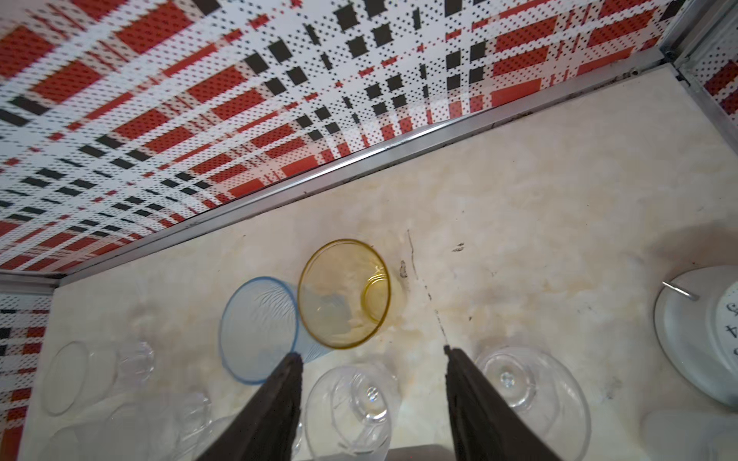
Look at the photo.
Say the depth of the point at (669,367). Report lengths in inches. 9.7 inches, roughly.
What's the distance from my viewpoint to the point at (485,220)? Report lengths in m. Approximately 0.334 meters.
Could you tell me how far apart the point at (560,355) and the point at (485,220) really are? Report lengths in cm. They're about 15.6 centimeters apart.
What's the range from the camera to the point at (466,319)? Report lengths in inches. Roughly 12.1 inches.
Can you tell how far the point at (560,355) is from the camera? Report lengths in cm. About 27.2 centimeters.
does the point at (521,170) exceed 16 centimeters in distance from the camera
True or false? true
